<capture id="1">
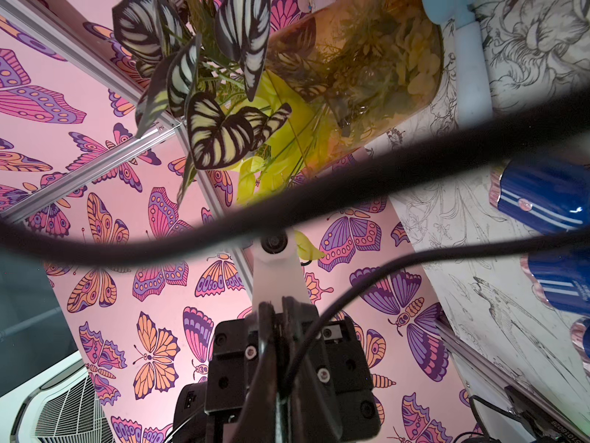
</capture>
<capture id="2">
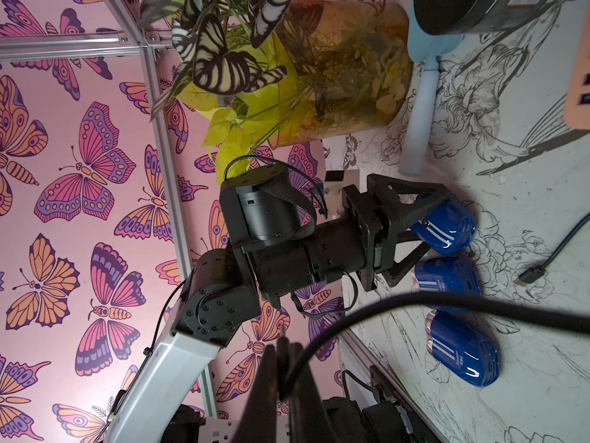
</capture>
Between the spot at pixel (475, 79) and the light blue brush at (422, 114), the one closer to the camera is the spot at pixel (475, 79).
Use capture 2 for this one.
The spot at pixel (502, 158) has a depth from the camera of 22.1 centimetres.
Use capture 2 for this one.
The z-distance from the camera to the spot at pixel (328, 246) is 24.8 centimetres.
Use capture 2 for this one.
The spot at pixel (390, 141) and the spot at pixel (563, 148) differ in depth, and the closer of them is the spot at pixel (563, 148).
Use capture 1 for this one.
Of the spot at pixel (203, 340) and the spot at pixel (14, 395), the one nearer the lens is the spot at pixel (203, 340).
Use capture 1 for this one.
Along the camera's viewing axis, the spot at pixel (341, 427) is 13.5 centimetres out.
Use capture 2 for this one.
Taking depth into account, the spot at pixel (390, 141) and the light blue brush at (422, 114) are 9.1 centimetres apart.
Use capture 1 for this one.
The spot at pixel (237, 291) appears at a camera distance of 68.3 centimetres.
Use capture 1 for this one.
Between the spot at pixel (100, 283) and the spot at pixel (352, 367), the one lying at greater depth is the spot at pixel (100, 283).
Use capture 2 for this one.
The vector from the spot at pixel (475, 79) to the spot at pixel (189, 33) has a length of 24.6 centimetres.
